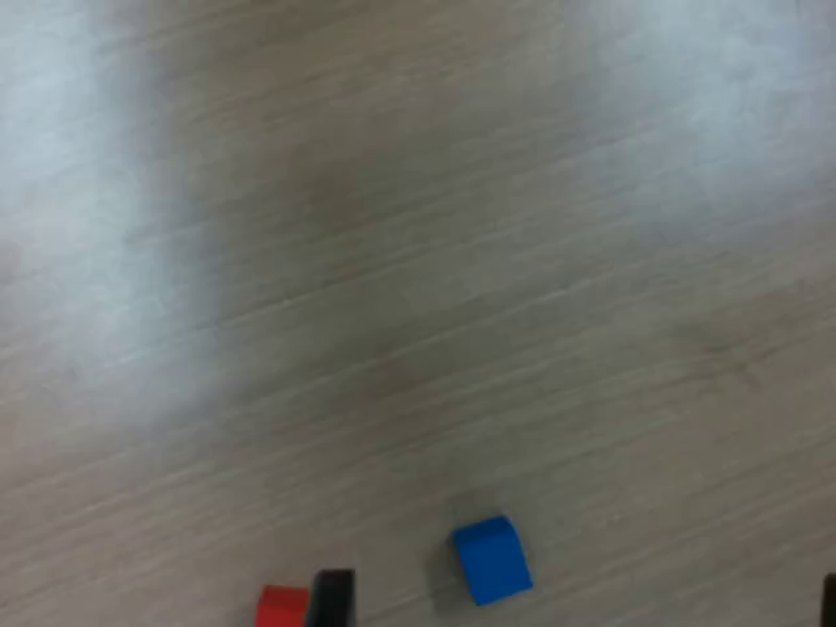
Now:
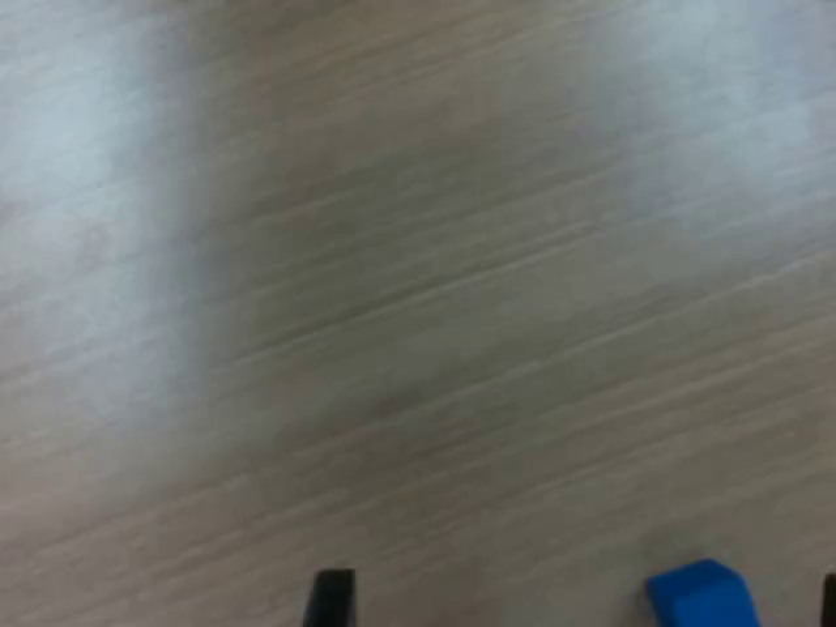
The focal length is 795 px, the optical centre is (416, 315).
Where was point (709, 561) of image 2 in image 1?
[502, 517]
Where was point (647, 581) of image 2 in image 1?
[454, 531]
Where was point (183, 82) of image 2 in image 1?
[82, 124]
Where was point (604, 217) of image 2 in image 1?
[430, 242]
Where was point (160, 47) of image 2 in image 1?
[63, 95]
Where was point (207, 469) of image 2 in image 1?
[100, 441]
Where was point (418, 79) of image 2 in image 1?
[280, 124]
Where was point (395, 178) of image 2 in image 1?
[259, 206]
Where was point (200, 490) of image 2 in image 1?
[94, 457]
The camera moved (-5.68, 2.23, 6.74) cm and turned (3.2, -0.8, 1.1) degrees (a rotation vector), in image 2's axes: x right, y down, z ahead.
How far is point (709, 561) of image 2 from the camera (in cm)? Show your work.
Same point in image 1: (502, 517)
Lens distortion: small
Without the rotation = (502, 517) rotated by (-3.2, 0.8, -1.1) degrees = (519, 564)
Disparity in x = 519 - 709 = -190 px
Pixels from centre = 519 - 416 = 103 px
Depth = (focal length · move right - pixels from centre · move ahead) / disparity = (795 · (-5.68) - 103 · 6.74) / (-190) = (-4515.6 - 694.22) / (-190) = -5209.82 / (-190) = 27.4 cm
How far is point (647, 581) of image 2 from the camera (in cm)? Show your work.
Same point in image 1: (454, 531)
Lens distortion: small
Without the rotation = (454, 531) rotated by (-3.2, 0.8, -1.1) degrees = (471, 579)
Disparity in x = 471 - 647 = -176 px
Pixels from centre = 471 - 416 = 55 px
Depth = (focal length · move right - pixels from centre · move ahead) / disparity = (795 · (-5.68) - 55 · 6.74) / (-176) = (-4515.6 - 370.7) / (-176) = -4886.3 / (-176) = 27.8 cm
